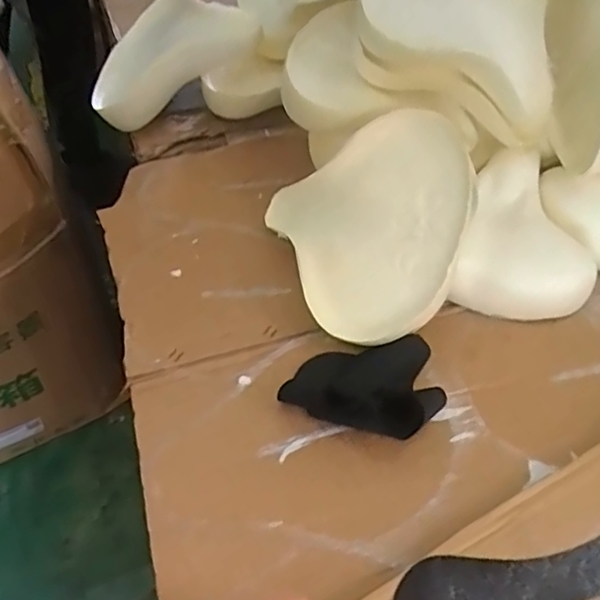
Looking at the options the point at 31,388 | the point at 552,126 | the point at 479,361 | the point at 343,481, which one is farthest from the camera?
the point at 31,388

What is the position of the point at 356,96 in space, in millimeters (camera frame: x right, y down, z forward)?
(69, -248, 750)

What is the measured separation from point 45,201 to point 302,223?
1.443 ft

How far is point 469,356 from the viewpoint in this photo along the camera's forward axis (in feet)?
2.18

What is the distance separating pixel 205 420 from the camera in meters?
0.62

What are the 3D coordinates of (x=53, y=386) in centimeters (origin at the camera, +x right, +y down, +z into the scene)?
(-46.7, 16.4, 116.5)

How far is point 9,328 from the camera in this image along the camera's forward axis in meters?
0.99

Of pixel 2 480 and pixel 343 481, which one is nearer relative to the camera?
pixel 343 481

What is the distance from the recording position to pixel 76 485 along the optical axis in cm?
126.9

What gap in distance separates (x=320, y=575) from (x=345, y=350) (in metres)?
0.23

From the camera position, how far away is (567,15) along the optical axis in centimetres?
74.4

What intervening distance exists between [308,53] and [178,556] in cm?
58.7

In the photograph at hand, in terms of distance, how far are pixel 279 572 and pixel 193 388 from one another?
0.21m

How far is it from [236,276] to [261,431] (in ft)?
0.66

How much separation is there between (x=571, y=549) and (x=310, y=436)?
250 millimetres

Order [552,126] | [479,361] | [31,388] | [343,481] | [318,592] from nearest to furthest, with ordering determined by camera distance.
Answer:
[318,592] < [343,481] < [479,361] < [552,126] < [31,388]

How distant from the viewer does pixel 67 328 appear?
1085mm

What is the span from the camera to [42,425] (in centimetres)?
123.5

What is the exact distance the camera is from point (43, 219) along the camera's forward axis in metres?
0.93

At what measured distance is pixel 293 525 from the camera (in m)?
0.55

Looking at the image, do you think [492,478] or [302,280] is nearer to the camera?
[492,478]

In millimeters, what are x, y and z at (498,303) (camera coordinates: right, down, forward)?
(220, 4, 683)

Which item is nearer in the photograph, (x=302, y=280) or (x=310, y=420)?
(x=310, y=420)
